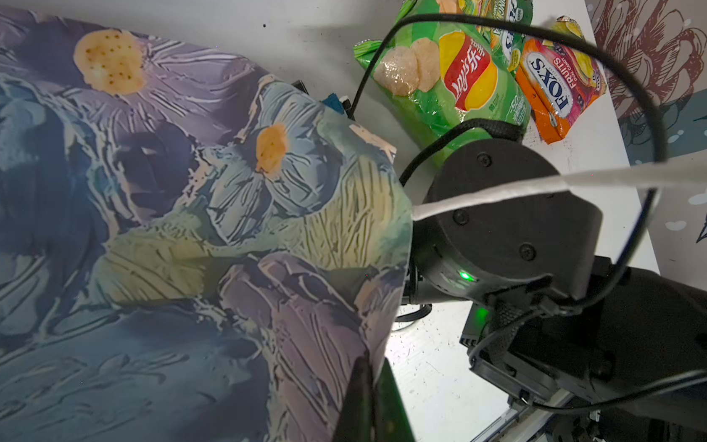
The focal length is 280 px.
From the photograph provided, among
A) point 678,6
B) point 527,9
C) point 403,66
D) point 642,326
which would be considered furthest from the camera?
point 678,6

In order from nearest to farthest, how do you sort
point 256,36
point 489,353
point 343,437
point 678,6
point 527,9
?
1. point 343,437
2. point 489,353
3. point 256,36
4. point 527,9
5. point 678,6

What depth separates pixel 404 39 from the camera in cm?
22.9

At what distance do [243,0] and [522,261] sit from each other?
30.1cm

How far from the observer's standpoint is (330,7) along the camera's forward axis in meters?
0.285

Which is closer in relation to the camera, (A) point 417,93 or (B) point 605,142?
(A) point 417,93

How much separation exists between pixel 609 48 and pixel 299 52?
0.594 m

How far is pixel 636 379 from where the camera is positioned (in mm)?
126

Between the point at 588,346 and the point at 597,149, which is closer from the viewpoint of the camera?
the point at 588,346

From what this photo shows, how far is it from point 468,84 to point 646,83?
1.515 feet

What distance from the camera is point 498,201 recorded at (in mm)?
109

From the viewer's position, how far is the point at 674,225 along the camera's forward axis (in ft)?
1.544

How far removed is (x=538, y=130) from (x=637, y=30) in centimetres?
30.2

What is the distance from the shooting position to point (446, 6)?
269 millimetres

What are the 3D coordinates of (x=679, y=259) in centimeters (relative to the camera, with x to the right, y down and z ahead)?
(58.7, 6.5, 47.8)

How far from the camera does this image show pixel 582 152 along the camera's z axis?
41.5 centimetres

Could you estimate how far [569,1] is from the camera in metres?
0.437

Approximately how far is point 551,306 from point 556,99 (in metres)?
0.378

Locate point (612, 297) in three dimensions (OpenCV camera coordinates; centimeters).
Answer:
(13.7, 3.7, 14.3)

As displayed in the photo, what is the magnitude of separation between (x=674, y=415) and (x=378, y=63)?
0.257m

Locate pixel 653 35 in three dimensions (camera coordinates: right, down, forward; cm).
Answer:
(50.1, -29.1, 43.1)

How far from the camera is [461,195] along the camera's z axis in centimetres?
11.1

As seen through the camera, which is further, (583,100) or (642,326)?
(583,100)
